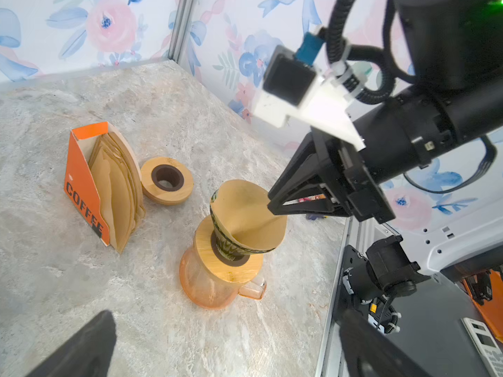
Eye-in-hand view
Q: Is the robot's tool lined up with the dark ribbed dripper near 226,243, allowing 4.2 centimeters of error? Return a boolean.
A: False
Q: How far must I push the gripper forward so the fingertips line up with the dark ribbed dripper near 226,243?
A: 0.154 meters forward.
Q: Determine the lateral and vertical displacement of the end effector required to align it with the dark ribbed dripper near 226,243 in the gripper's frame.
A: 0.001 meters left, then 0.088 meters down.
